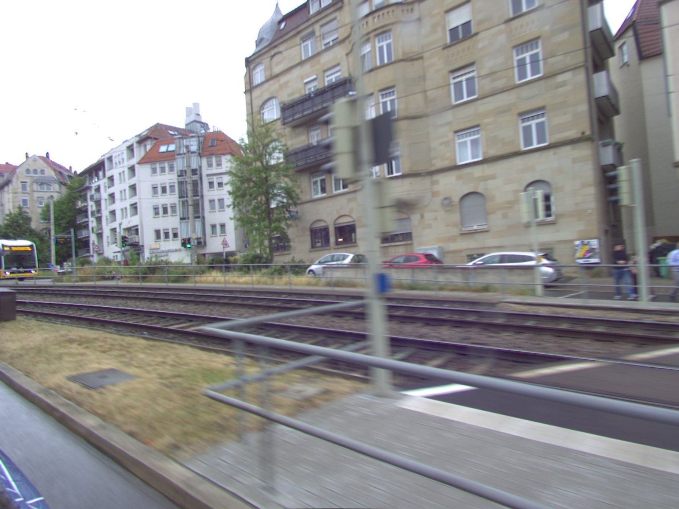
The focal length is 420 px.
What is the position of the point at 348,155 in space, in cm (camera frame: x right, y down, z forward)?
(10, -101, 447)

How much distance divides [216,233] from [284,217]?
2804 centimetres

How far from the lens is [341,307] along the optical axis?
12713mm

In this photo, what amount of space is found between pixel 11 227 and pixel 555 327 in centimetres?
8271

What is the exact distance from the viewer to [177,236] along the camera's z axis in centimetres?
5620

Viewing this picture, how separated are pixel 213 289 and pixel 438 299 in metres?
10.1

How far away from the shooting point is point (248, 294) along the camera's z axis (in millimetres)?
16020

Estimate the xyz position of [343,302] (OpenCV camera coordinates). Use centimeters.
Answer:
(13, 139, 1261)

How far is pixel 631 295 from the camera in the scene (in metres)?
12.2

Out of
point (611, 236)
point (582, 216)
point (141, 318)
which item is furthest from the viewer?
point (611, 236)

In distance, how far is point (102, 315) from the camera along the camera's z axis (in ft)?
42.2

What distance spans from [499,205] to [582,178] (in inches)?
153

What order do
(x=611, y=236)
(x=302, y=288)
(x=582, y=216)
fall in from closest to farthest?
(x=302, y=288) → (x=582, y=216) → (x=611, y=236)

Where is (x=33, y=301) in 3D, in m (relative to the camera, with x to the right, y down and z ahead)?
(-12.94, 1.95, 17.80)

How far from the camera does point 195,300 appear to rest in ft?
52.9

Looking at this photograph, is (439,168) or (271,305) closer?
(271,305)

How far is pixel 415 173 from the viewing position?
973 inches

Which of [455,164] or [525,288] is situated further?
[455,164]

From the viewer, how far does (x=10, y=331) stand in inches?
345

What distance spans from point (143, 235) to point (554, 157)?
2269 inches

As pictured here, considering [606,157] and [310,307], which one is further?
[606,157]

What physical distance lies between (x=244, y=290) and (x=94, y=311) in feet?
16.8

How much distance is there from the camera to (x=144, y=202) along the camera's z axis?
5712 centimetres
